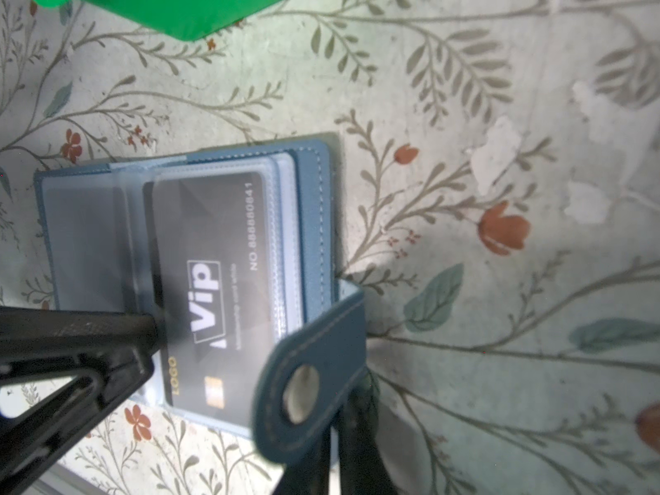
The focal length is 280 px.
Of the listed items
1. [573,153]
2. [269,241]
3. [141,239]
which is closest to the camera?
[573,153]

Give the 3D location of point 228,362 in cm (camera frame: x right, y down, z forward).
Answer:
(-3.7, 3.9, 10.4)

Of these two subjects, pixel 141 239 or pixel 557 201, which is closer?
pixel 557 201

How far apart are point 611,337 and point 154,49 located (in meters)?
0.17

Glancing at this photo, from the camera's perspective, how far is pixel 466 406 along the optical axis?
3.23 inches

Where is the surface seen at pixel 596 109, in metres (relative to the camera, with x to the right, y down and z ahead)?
(0.062, -0.030, 0.063)

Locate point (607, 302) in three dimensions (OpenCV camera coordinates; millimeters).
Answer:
(68, 13, 66)

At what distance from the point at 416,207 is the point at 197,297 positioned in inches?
3.26

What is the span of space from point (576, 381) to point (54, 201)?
8.22 inches

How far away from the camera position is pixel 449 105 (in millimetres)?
74

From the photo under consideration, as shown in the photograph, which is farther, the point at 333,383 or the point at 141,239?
the point at 141,239

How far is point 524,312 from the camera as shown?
0.07 m

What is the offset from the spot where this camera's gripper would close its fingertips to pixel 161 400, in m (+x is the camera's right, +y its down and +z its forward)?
(-0.072, 0.012, 0.025)

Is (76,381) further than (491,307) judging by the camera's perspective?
Yes

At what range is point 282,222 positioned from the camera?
0.09m

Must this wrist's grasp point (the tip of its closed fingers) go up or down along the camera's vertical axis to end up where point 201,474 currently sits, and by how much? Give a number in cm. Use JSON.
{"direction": "down", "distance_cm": 4.9}

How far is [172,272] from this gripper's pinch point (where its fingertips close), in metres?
0.07

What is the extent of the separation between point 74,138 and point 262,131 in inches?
4.29

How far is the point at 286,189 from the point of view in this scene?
87 millimetres

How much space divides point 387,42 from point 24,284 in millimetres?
233

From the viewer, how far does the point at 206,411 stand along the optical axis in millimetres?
111

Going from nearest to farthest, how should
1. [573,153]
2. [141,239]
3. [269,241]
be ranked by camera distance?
[573,153] < [269,241] < [141,239]

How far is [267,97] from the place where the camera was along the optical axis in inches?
3.73

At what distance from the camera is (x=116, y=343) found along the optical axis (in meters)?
0.09

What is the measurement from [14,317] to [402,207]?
13.2 cm

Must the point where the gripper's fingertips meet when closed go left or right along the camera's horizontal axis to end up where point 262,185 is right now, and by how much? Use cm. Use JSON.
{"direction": "left", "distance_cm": 2.3}

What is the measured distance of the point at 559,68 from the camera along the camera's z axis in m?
0.06
